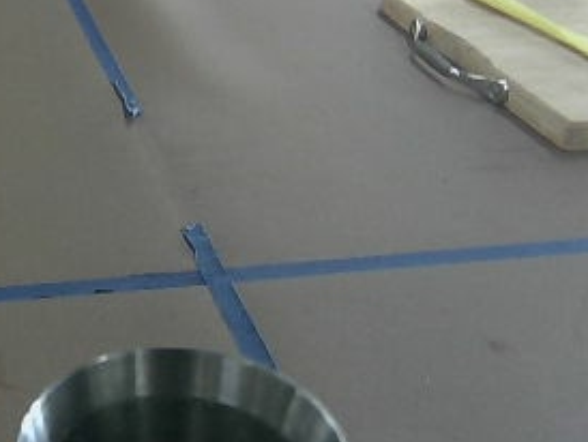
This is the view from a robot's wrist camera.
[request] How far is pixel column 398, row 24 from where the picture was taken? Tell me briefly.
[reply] About 27.8 inches.
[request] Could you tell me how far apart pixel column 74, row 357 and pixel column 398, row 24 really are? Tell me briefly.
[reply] 17.1 inches or so.
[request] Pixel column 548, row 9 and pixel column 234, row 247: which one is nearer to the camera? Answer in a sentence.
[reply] Pixel column 234, row 247 is nearer the lens.
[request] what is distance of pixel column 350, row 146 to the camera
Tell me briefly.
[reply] Approximately 20.6 inches.
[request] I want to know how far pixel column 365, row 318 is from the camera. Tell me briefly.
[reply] 15.3 inches.
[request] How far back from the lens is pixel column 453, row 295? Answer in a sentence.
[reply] It's about 16.2 inches away.
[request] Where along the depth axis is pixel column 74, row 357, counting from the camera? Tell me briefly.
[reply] Roughly 13.5 inches from the viewpoint.
